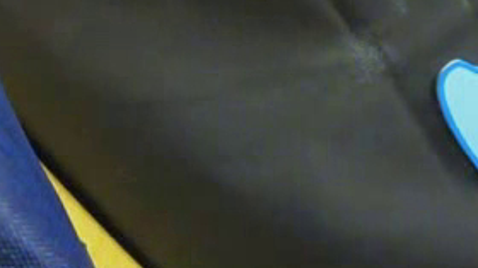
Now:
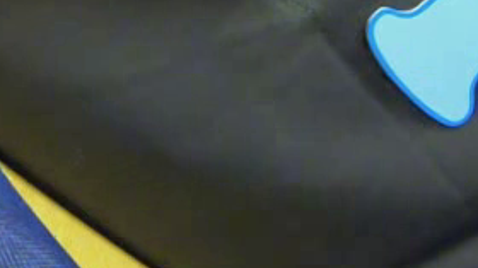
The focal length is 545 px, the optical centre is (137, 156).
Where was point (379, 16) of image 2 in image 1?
[452, 68]
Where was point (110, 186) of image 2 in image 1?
[146, 205]
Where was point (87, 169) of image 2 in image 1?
[127, 184]
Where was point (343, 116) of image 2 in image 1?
[399, 167]
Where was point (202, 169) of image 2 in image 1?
[244, 201]
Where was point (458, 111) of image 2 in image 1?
out of view
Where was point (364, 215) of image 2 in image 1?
out of view
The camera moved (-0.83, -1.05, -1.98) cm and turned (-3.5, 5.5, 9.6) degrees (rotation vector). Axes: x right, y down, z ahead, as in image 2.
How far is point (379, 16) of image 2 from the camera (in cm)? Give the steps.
In image 1: (452, 68)
Lens distortion: too large to triangulate
Depth by eye ~ 46.1 cm
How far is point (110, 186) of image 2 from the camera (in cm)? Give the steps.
In image 1: (146, 205)
Lens distortion: too large to triangulate
Depth by eye ~ 55.0 cm
